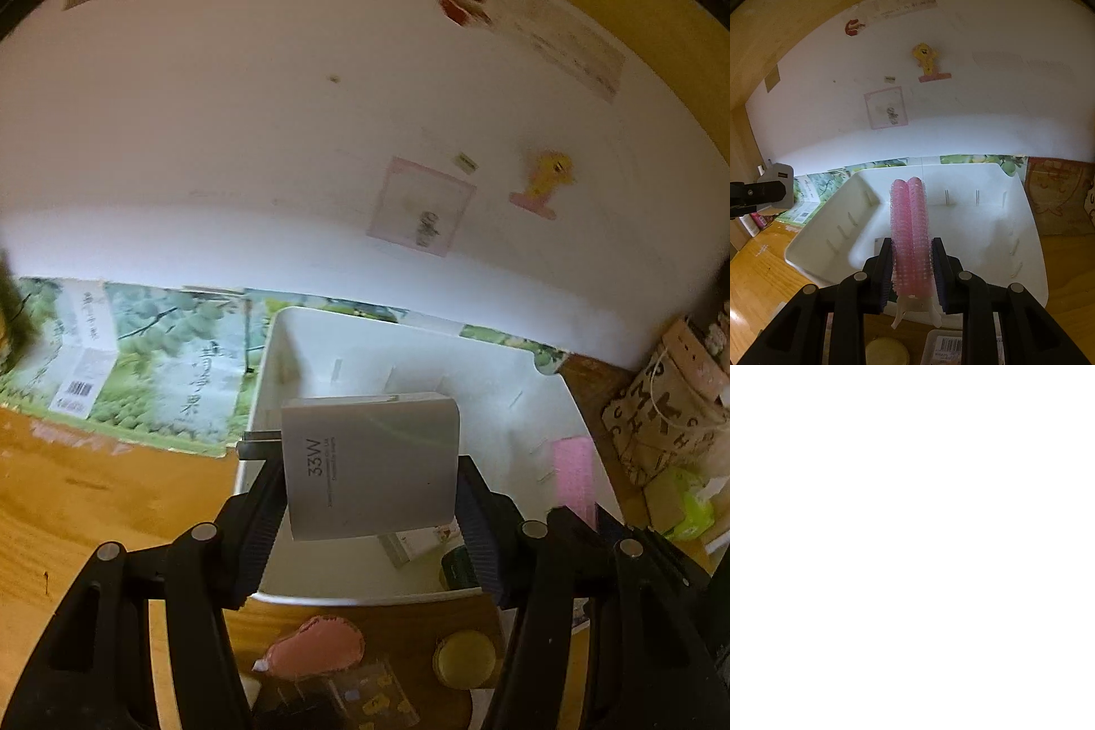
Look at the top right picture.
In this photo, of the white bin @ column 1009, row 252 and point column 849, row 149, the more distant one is point column 849, row 149.
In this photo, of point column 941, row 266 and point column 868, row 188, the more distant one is point column 868, row 188.
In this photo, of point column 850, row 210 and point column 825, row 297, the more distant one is point column 850, row 210.
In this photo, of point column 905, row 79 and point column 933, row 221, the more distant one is point column 933, row 221.
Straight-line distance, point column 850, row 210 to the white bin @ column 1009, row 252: 29.9cm.
